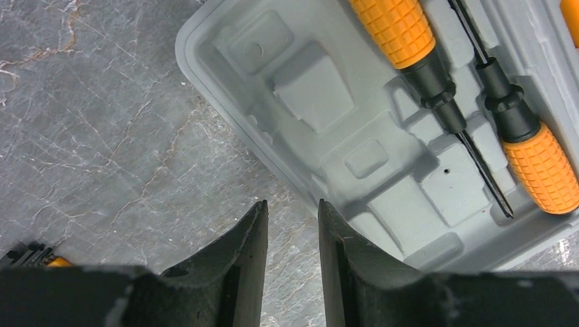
> which one closer to camera, the surface at (x=82, y=151) or the surface at (x=233, y=274)?
the surface at (x=233, y=274)
> which one closer to camera, the surface at (x=246, y=229) or the surface at (x=118, y=133)?
the surface at (x=246, y=229)
> which one closer to camera, the surface at (x=493, y=49) or the surface at (x=131, y=253)?
the surface at (x=493, y=49)
> The surface at (x=118, y=133) is how far from the surface at (x=246, y=229) (cm)?
10.1 centimeters
